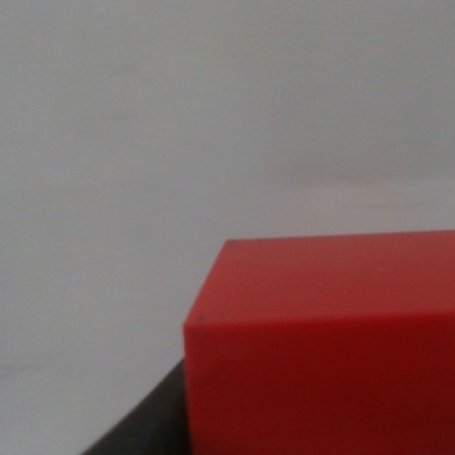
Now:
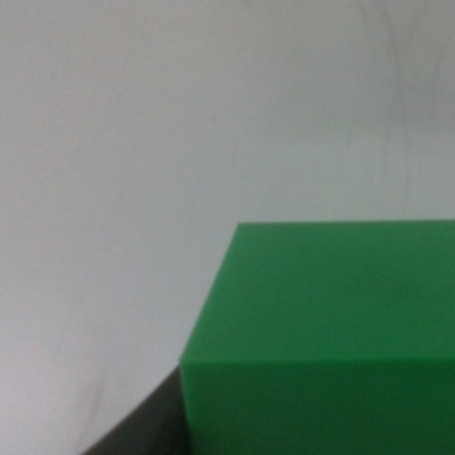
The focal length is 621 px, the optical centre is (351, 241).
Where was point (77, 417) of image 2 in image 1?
out of view
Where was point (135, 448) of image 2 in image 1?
on the gripper
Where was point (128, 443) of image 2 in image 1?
on the gripper
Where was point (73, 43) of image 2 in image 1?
out of view
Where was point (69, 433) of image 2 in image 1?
out of view
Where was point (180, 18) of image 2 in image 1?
out of view
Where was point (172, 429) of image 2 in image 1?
on the gripper
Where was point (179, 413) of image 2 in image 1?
on the gripper
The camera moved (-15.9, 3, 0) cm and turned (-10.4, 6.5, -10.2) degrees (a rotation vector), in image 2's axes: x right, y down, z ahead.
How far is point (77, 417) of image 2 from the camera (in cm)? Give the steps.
In image 1: out of view, so can't triangulate
Depth: about 20.7 cm
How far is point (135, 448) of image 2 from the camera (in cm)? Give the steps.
In image 1: it moves with the camera, so can't triangulate
Depth: about 8.2 cm
